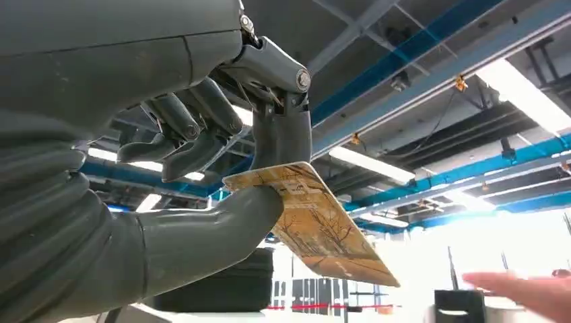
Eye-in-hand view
What's the distance to the spot at (x=263, y=304) from the camera position? Use a full sentence.
As far as I can tell, the spot at (x=263, y=304) is 512 millimeters from the camera.
